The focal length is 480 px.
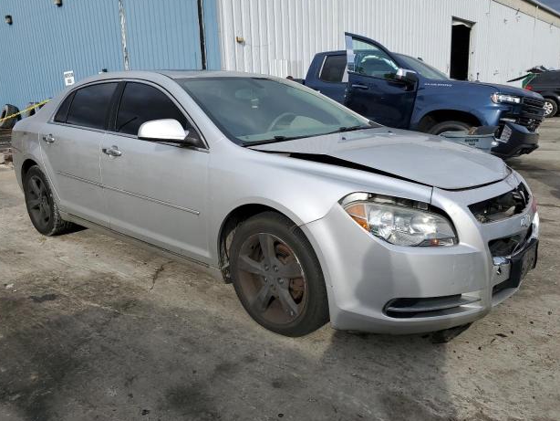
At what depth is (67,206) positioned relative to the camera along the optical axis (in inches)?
166

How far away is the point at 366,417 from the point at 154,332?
1.39 m

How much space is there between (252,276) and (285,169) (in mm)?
709

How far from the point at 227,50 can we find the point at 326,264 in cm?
857

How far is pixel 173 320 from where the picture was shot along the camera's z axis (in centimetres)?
307

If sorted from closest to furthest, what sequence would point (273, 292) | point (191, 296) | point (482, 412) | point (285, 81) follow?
point (482, 412) < point (273, 292) < point (191, 296) < point (285, 81)

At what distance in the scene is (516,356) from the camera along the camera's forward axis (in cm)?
256

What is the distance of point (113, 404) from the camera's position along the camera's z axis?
227 cm

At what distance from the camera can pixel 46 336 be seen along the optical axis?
2890mm

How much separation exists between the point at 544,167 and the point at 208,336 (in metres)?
7.01

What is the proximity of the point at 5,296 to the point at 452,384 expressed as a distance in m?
3.04

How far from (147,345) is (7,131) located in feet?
59.1

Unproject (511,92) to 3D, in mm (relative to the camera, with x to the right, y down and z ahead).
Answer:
(3008, -1530, 6321)

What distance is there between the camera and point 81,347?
2.76 metres

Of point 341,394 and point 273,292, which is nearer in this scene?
point 341,394

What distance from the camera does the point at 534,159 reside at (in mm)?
8692

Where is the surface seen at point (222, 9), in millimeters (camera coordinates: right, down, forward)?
(-1155, -4066, 9845)

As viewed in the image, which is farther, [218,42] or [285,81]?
[218,42]

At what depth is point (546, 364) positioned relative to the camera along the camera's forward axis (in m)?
2.47

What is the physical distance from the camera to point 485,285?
2.34 metres

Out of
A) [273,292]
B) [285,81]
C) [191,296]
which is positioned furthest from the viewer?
[285,81]

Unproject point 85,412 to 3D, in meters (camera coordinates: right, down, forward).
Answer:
(-0.89, 0.92, 2.21)
